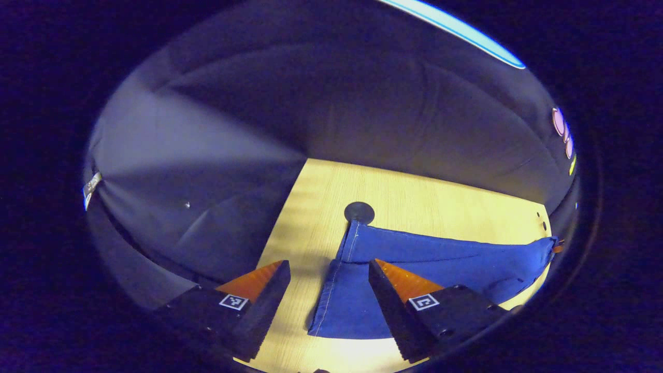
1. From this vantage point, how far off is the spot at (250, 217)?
Looks like 390 mm.
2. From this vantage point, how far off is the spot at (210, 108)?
Looks like 214 mm.
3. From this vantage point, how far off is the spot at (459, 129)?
Looks like 197 mm.
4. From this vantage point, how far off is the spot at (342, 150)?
Looks like 350 mm.
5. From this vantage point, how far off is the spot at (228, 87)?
Looks like 181 mm.
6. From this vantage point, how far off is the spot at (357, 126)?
Looks like 263 mm.
